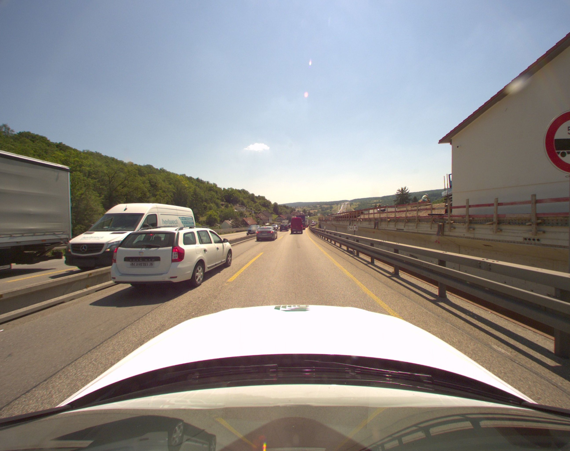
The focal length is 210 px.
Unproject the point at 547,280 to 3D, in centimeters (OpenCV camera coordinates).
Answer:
(1098, 237, 906)

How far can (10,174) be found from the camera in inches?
263

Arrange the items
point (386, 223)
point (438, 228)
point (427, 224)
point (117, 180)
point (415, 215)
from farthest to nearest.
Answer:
point (117, 180)
point (386, 223)
point (415, 215)
point (427, 224)
point (438, 228)

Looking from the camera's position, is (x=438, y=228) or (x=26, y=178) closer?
(x=26, y=178)

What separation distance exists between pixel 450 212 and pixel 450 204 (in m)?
0.52

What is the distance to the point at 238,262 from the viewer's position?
28.9 ft

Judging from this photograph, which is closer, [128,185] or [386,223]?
[386,223]

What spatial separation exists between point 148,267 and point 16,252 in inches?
272

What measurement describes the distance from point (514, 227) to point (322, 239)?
13.6 m

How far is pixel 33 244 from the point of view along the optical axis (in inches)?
288

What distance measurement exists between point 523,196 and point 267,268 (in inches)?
454

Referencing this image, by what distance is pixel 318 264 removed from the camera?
821 centimetres

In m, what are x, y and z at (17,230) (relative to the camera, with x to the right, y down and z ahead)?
(-8.66, 0.20, 6.81)

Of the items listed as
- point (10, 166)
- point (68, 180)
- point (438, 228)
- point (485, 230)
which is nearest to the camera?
point (10, 166)

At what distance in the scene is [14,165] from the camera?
6.76m

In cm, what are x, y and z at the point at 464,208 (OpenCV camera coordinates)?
(1020, -90, 1239)

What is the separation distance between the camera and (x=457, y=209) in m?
13.0

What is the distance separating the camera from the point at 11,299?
3616mm

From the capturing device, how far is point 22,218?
6.97 metres

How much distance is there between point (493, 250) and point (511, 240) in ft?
8.04

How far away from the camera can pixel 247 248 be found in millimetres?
14010

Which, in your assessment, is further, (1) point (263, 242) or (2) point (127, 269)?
(1) point (263, 242)

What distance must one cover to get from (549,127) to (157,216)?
11.1 meters
